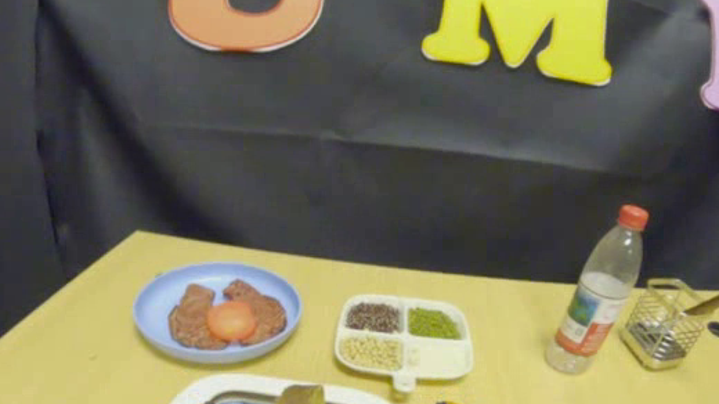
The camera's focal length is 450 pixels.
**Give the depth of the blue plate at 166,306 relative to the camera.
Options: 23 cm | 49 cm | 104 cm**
49 cm

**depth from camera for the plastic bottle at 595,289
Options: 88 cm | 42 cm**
42 cm

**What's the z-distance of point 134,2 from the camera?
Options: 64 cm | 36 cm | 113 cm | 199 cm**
64 cm

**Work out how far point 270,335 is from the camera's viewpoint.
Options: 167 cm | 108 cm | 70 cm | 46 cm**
46 cm

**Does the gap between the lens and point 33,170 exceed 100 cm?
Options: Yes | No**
No

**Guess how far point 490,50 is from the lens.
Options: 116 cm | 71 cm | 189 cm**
71 cm

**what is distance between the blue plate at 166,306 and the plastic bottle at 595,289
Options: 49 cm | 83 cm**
49 cm

